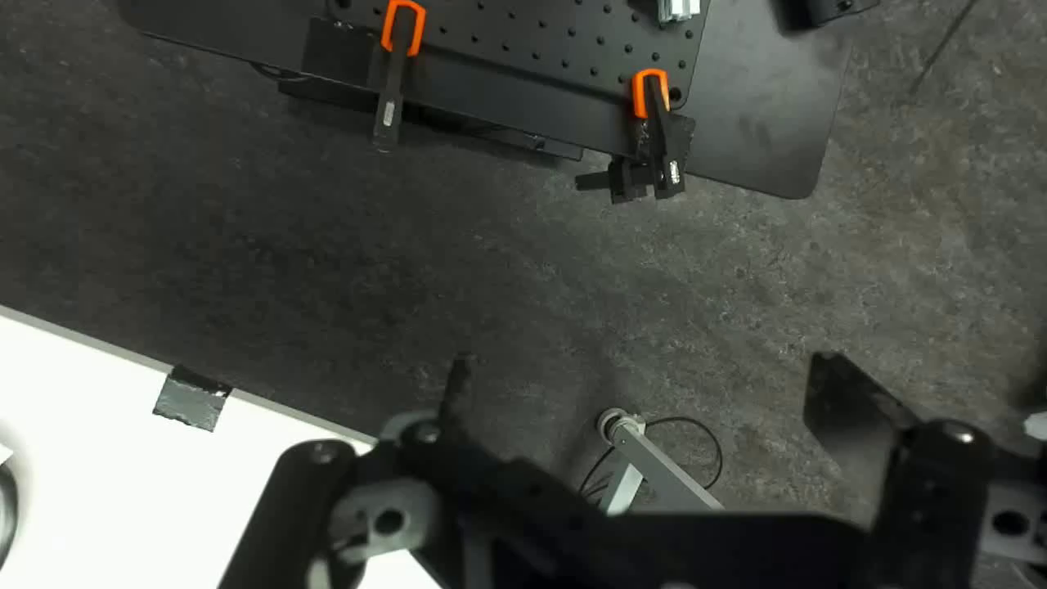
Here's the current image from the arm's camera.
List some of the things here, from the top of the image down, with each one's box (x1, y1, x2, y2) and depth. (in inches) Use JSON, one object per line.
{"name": "black perforated metal plate", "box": [329, 0, 708, 105], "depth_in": 20.1}
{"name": "orange black clamp", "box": [576, 69, 695, 203], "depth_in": 19.9}
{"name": "black tape piece", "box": [153, 366, 231, 432], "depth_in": 19.9}
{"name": "gray metal stand", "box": [597, 408, 722, 515], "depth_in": 45.5}

